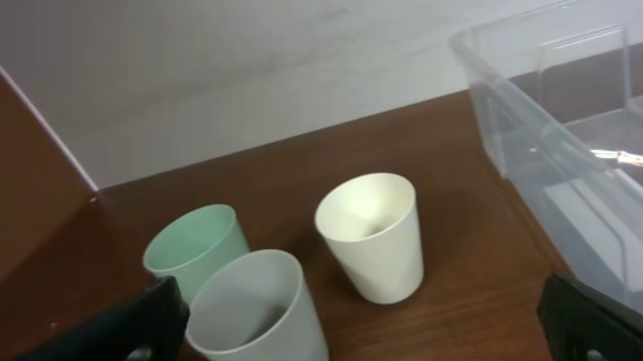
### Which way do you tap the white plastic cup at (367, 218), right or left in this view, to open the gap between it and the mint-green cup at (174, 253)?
right

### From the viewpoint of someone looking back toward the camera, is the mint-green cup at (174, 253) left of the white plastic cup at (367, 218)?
no

